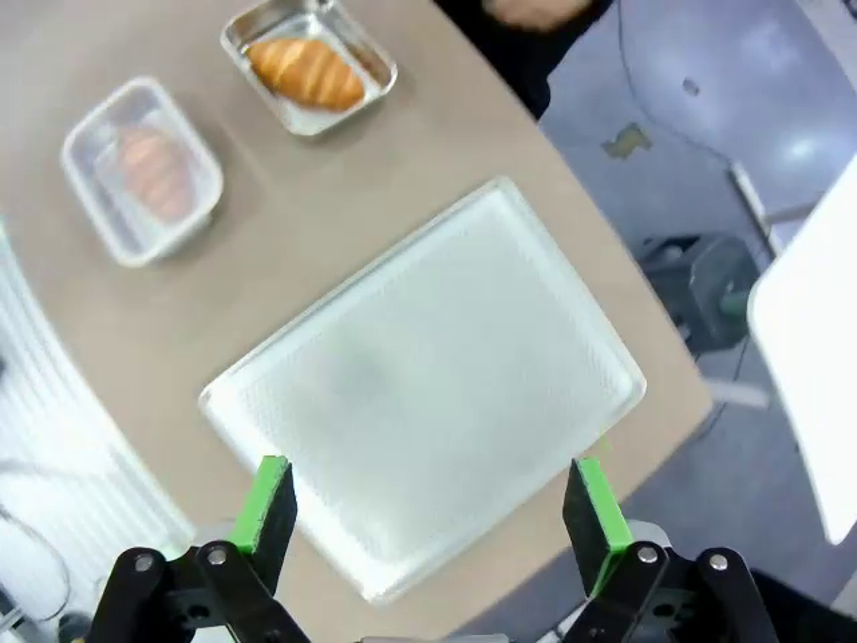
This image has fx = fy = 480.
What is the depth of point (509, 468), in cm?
51.9
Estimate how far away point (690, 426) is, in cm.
55.9
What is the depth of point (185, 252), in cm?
46.6
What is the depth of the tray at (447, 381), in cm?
52.4
